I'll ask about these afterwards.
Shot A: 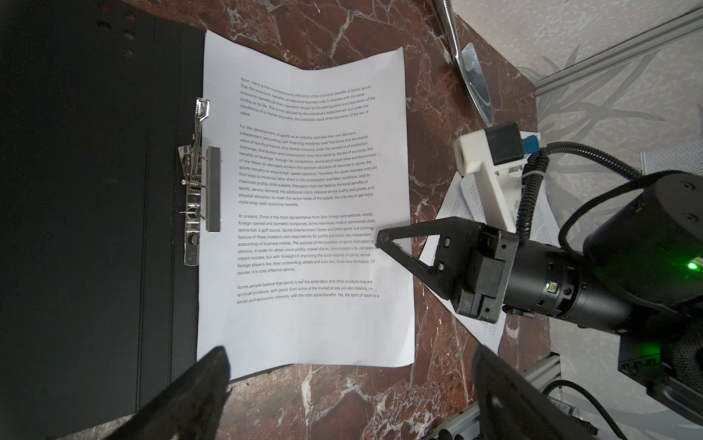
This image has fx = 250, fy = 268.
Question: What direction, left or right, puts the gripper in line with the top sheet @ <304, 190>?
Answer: The answer is left.

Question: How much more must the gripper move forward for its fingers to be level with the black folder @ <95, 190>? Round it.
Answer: Estimated 0.12 metres.

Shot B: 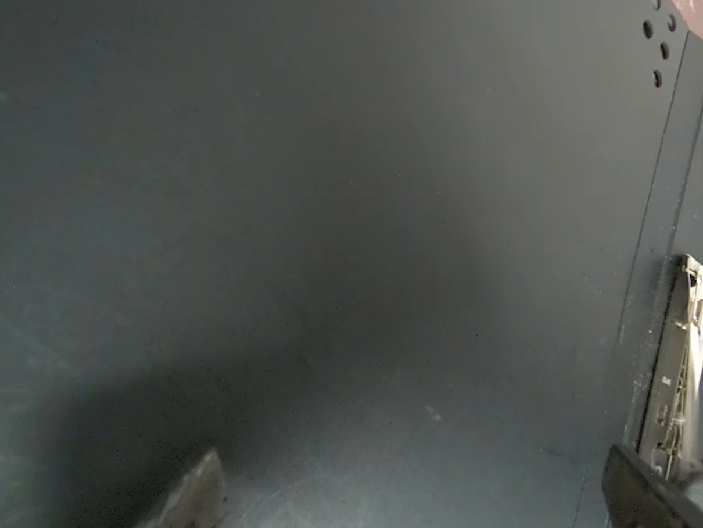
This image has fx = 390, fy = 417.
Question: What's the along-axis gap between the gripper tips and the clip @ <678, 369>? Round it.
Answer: It's 0.08 metres.

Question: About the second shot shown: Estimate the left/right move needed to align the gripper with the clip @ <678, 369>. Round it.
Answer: 0.13 metres to the right, approximately.

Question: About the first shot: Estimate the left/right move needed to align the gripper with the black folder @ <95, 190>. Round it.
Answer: 0.19 metres to the left to line up with the black folder @ <95, 190>.

